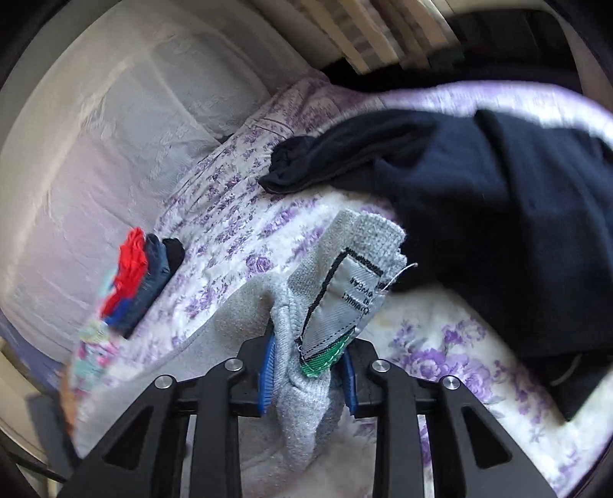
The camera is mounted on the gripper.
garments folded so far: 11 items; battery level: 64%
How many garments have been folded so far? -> 11 items have been folded so far.
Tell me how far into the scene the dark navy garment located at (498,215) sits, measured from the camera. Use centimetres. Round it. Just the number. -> 8
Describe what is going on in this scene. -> A two-fingered gripper is pinching a light grey piece of fabric with a label on it, above a floral sheet. A dark garment lies to the right, and a small group of folded cloths in red, blue and black sits to the left. More pale and striped fabric is visible towards the back.
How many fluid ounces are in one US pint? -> 16 fluid ounces
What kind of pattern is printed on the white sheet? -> Purple flowers
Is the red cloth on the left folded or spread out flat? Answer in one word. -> Folded
